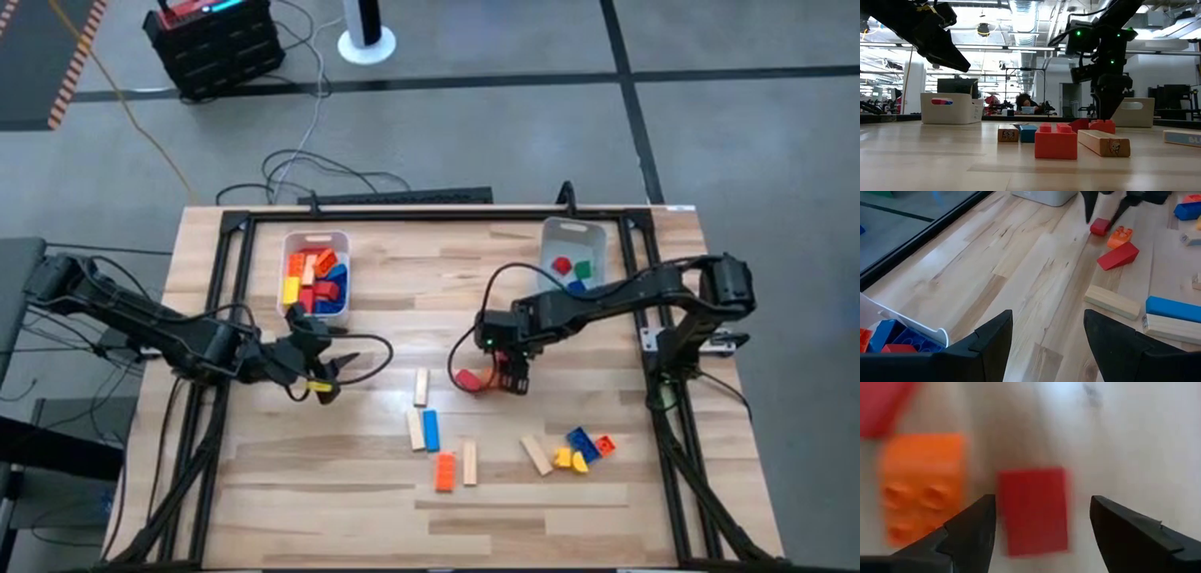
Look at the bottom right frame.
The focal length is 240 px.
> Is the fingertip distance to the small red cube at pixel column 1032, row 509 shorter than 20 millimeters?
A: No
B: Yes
B: Yes
